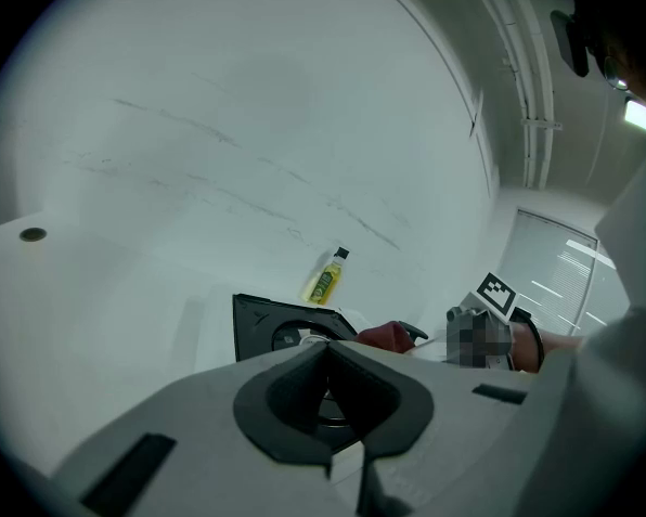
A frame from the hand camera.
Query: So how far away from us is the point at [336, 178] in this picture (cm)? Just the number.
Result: 43.6
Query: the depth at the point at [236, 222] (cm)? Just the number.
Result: 35.8
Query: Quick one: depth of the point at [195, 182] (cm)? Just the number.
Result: 28.3
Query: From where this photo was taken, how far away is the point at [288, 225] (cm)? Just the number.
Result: 42.4
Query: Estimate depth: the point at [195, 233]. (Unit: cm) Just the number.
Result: 31.8
